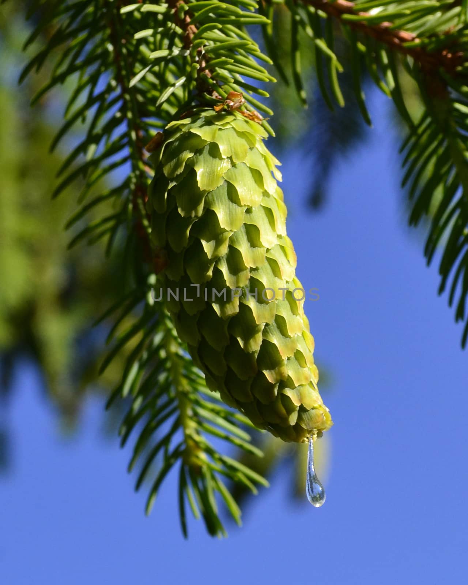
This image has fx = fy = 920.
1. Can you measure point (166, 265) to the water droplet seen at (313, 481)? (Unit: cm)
About 7.6 centimetres
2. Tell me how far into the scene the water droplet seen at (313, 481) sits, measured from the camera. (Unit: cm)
About 26.6 centimetres
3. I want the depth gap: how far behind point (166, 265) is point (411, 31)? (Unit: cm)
About 6.2 centimetres
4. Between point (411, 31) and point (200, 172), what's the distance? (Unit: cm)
About 11.2 centimetres
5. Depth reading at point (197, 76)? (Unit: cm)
About 26.6 centimetres
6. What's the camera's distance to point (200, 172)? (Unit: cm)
About 24.9 centimetres
